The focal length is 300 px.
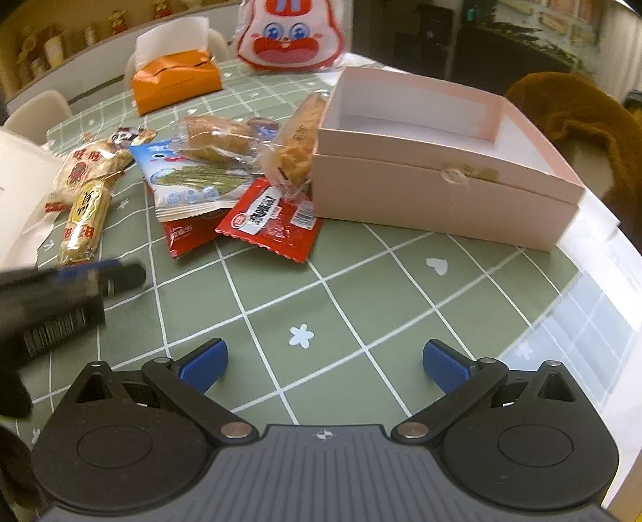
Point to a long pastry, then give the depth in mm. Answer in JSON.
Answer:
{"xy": [299, 145], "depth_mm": 206}

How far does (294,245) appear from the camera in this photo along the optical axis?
19.1 cm

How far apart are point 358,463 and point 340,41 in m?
0.61

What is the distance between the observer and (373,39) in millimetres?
2233

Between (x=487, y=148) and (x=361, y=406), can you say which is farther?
(x=487, y=148)

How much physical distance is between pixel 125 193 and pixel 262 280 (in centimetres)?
19.3

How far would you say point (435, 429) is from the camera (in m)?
0.06

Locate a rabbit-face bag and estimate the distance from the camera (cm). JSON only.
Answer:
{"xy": [289, 36], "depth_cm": 42.0}

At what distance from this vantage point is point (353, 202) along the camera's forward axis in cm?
19.8

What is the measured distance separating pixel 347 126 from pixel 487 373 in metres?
0.30

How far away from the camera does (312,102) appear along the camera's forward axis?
0.26 metres

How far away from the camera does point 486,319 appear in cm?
16.4

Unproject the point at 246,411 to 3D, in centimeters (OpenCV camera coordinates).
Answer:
(-3.9, 7.0, 13.4)

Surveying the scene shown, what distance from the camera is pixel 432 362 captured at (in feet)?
0.41

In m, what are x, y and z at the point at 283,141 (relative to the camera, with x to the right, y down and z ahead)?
(-0.032, -0.099, 0.212)

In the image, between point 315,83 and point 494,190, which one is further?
point 315,83

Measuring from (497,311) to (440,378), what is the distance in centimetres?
8.4

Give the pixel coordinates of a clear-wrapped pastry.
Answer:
(216,136)

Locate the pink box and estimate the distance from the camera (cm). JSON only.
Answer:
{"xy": [441, 200], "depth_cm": 18.5}

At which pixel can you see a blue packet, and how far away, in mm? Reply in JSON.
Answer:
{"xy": [192, 176], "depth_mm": 197}

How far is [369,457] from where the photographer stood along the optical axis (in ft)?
0.16

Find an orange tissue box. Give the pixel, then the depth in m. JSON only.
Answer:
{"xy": [176, 80], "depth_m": 0.377}

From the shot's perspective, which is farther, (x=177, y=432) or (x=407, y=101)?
(x=407, y=101)
